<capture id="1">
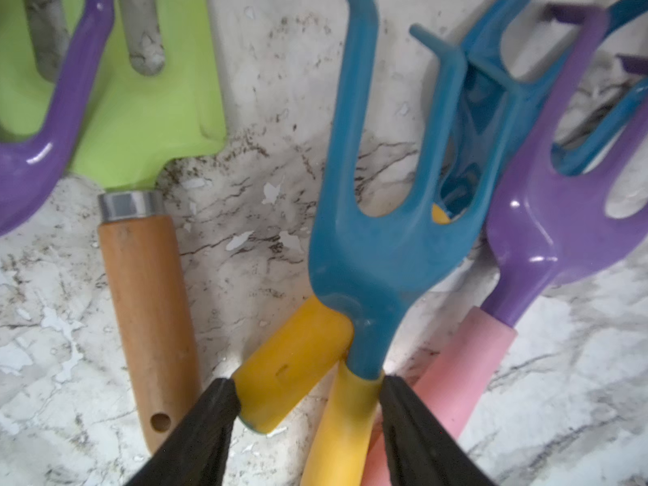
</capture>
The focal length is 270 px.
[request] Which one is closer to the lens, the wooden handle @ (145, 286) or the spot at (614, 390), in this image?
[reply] Weighing the wooden handle @ (145, 286) against the spot at (614, 390) for camera distance, the nearer is the wooden handle @ (145, 286).
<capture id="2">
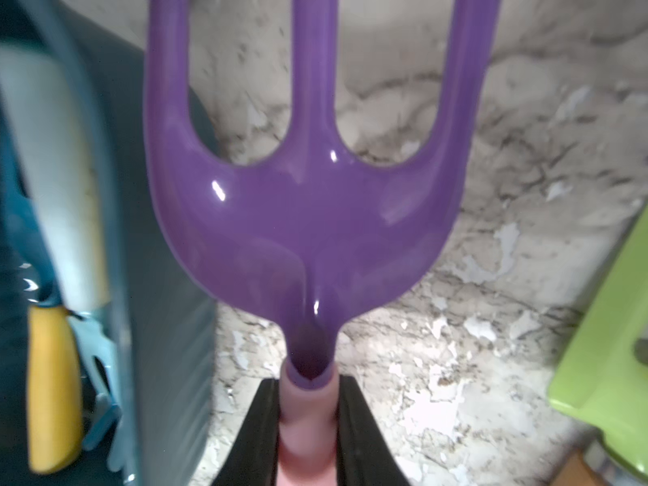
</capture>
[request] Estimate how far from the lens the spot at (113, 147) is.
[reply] Relative to the camera, the spot at (113, 147) sits at a depth of 0.057 metres.
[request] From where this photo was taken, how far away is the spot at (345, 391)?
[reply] The spot at (345, 391) appears at a camera distance of 0.084 metres.
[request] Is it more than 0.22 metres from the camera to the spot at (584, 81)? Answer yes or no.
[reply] no
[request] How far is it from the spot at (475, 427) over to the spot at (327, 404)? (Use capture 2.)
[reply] Between the spot at (475, 427) and the spot at (327, 404), the distance is 0.091 metres.
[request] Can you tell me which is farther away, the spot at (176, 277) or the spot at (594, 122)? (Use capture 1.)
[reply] From the camera's viewpoint, the farther of the spot at (176, 277) and the spot at (594, 122) is the spot at (594, 122).
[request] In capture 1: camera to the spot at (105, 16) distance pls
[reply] Measured from the camera, the spot at (105, 16) is 0.069 metres away.
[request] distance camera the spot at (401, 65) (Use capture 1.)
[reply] The estimated depth of the spot at (401, 65) from the camera is 0.104 metres.
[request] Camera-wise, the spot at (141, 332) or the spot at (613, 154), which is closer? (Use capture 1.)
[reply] Of the two, the spot at (141, 332) and the spot at (613, 154), the one nearest the camera is the spot at (141, 332).
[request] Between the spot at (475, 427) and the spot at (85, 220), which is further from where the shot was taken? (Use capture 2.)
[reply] Comparing the spot at (85, 220) with the spot at (475, 427), the object at greater depth is the spot at (475, 427).
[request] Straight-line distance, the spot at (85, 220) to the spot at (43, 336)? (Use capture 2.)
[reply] The spot at (85, 220) and the spot at (43, 336) sit about 0.087 metres from each other.
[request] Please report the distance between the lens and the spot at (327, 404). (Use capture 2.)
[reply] Looking through the camera, the spot at (327, 404) is about 0.077 metres away.
